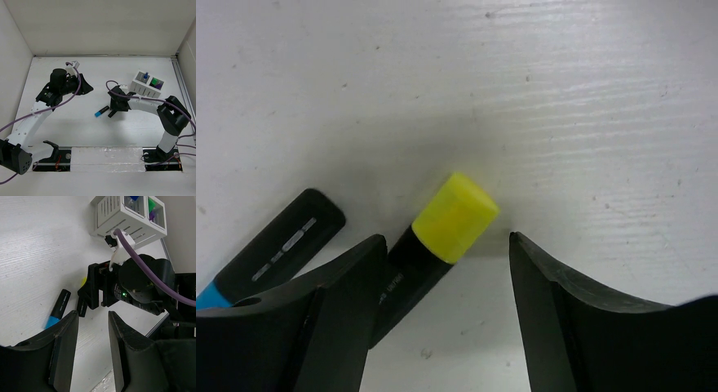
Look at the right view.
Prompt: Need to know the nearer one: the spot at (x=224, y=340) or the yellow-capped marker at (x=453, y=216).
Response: The spot at (x=224, y=340) is nearer.

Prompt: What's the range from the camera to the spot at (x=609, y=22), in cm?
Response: The depth is 12.0 cm.

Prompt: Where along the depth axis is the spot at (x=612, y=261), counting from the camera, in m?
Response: Maybe 0.156 m.

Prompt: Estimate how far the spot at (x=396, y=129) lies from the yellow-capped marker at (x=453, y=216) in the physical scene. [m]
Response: ~0.045 m

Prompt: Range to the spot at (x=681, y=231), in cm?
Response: Maybe 14.8 cm.

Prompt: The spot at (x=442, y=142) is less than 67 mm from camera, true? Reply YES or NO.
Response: NO

